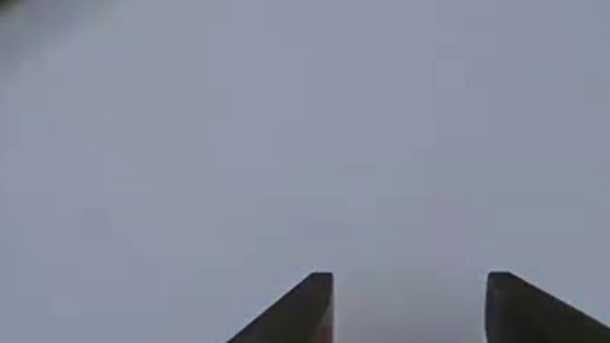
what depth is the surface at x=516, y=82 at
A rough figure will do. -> 31 centimetres
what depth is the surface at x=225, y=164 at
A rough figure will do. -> 27 centimetres
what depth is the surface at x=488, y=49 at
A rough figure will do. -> 32 centimetres
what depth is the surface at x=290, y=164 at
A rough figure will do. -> 27 centimetres
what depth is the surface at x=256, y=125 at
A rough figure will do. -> 28 centimetres
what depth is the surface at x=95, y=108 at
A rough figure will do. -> 27 centimetres
